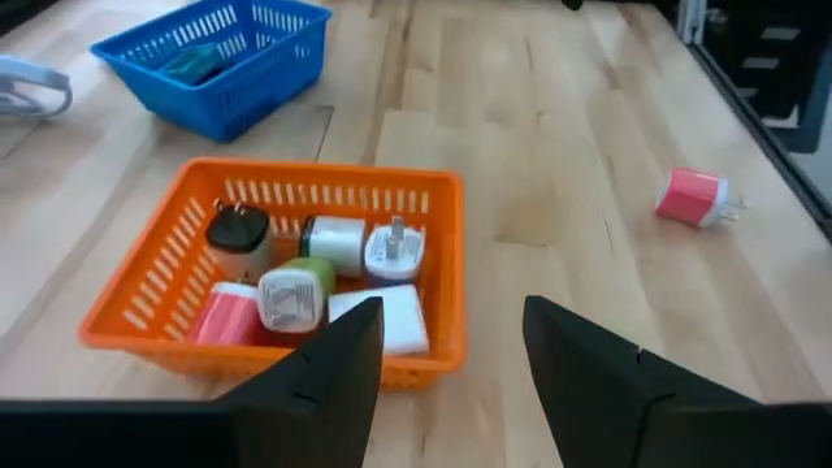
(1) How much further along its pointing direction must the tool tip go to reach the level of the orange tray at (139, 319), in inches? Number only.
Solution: 3
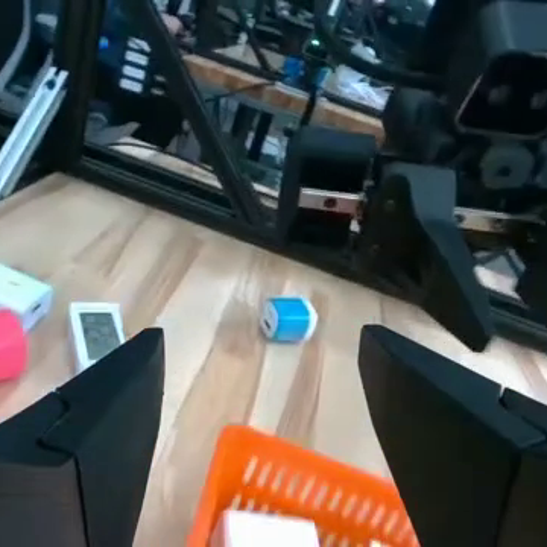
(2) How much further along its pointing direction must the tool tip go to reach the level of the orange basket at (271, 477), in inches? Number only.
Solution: 4
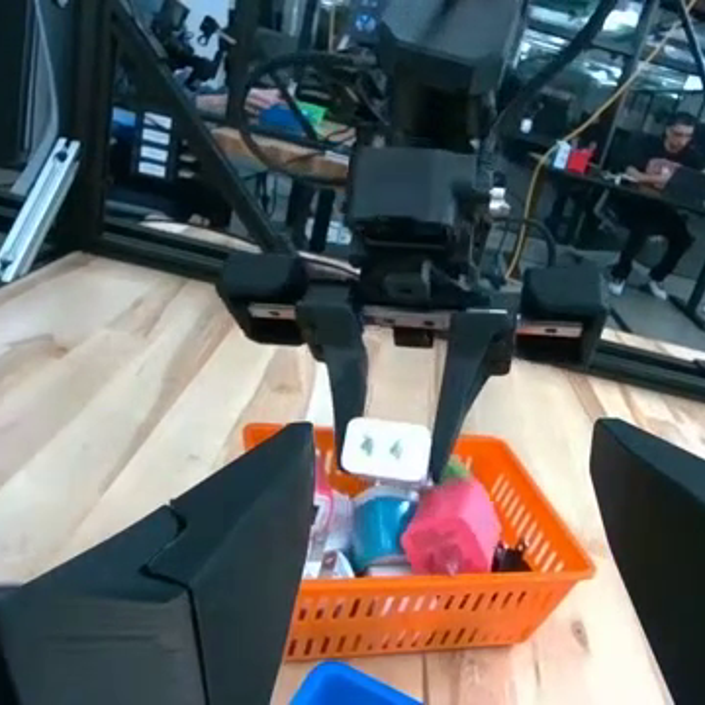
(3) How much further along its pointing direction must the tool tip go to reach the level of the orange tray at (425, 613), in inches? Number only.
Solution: 5
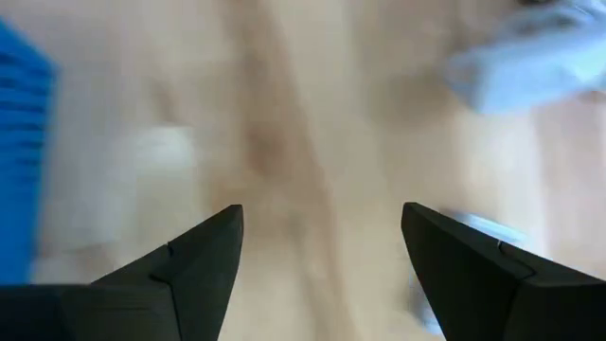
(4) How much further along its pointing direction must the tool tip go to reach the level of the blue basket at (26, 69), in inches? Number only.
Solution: 1
